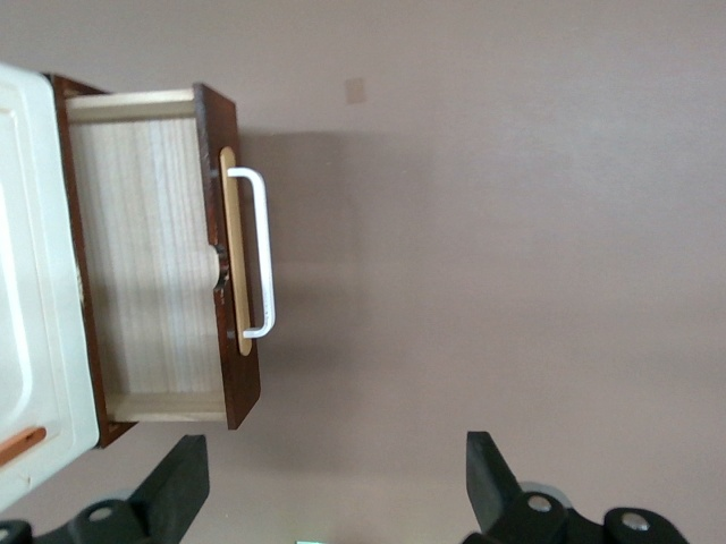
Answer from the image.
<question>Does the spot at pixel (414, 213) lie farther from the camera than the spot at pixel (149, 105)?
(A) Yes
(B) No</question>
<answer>(A)</answer>
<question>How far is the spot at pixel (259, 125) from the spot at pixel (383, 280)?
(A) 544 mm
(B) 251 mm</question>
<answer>(B)</answer>
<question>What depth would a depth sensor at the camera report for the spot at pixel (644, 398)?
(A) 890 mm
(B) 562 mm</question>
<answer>(B)</answer>
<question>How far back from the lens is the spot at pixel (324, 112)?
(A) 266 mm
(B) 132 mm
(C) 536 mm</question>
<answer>(C)</answer>
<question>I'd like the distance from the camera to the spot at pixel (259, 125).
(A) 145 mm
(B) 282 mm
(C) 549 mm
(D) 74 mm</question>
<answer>(C)</answer>
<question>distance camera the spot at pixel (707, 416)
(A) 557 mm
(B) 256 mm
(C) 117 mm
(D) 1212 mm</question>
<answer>(A)</answer>
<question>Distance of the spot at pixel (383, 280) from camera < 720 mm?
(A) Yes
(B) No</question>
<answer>(A)</answer>
